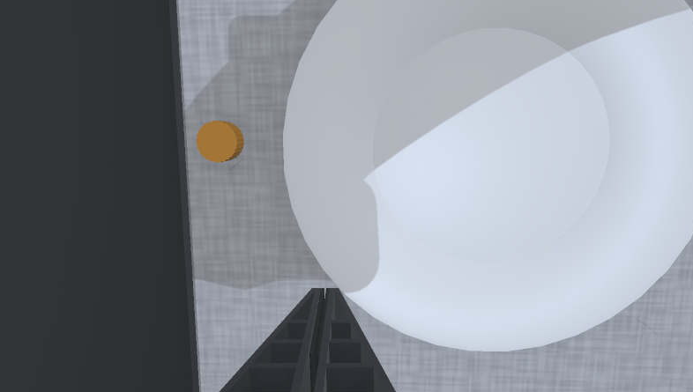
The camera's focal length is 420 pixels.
> Depth estimate for the cap at x=219, y=141, please. Answer in meters. No need to be exact. Number only.
0.21
> Range to the plate at x=500, y=153? Answer in meters. No need to be exact. Number only.
0.21
> distance camera the surface at x=617, y=262
Answer in meters. No need to be exact. Number only.
0.21
